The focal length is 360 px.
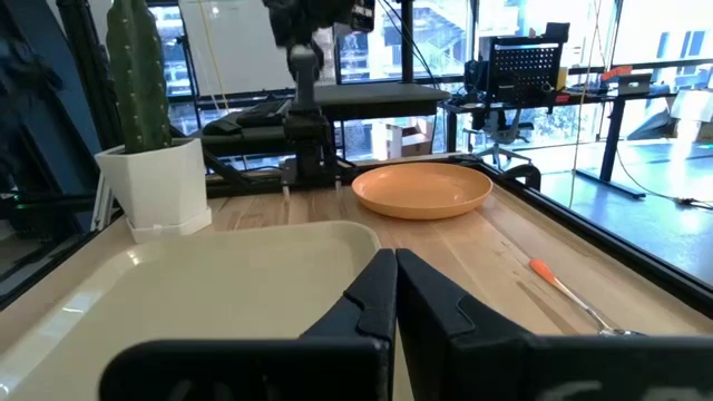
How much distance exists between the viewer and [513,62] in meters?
2.29

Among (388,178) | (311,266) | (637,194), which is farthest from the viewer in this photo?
(637,194)

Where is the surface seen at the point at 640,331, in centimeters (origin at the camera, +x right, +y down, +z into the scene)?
(25.3, 12.0, 32.8)

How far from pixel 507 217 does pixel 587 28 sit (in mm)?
3795

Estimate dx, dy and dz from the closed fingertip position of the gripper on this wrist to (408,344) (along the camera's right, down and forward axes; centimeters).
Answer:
(0.0, 1.7, -2.1)

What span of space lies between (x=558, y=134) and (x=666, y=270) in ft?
12.19

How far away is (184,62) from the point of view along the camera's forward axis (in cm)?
331.6

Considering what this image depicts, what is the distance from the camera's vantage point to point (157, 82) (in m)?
0.54

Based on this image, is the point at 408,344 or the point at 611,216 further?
the point at 611,216

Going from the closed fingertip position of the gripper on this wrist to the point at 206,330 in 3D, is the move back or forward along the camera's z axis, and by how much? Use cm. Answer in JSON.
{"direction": "forward", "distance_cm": 25.4}

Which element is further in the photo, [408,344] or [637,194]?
[637,194]

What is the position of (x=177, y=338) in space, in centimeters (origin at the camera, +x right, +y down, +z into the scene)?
(-18.3, 13.5, 35.1)

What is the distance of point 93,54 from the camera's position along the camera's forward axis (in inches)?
24.53

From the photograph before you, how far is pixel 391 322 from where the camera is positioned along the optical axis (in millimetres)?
64

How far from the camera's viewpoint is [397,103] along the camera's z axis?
3.468 feet

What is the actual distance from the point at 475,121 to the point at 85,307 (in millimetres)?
3469

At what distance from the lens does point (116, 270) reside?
46.4cm

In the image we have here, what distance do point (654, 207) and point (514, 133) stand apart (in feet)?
4.34

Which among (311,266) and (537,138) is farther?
(537,138)

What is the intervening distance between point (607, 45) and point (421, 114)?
12.442 feet

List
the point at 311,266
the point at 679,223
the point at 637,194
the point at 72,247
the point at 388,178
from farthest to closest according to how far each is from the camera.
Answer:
the point at 637,194, the point at 679,223, the point at 388,178, the point at 72,247, the point at 311,266

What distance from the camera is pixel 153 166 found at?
0.52 meters

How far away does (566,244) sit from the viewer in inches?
19.12

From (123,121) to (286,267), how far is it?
340mm

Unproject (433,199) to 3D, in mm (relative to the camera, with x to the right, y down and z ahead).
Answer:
(128, -1, 667)

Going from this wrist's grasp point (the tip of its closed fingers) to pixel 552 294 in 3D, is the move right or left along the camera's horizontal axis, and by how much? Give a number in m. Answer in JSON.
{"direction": "right", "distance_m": 0.191}

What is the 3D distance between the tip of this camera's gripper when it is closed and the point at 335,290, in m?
0.32
